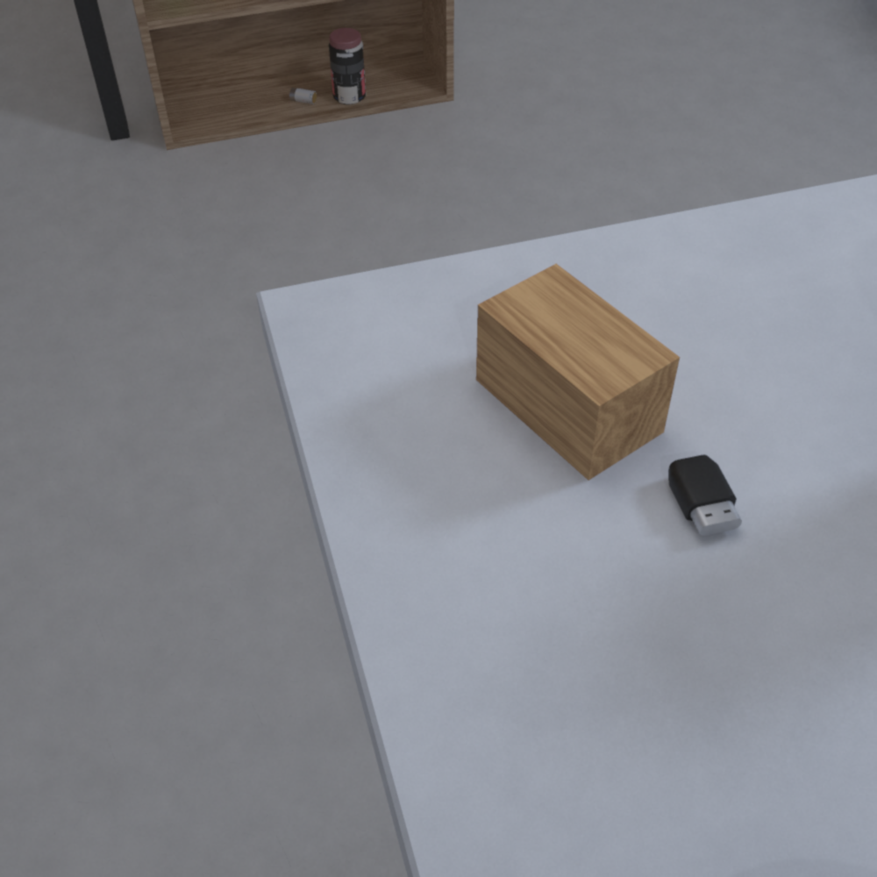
Is the camera closer to the point at (569, 546) than to the point at (431, 113)? Answer: Yes.
Is the camera closer to the plug at (703, 495) than to the point at (472, 53)? Answer: Yes.
Is the camera closer to the point at (602, 460) than to the point at (131, 557)? Answer: Yes.
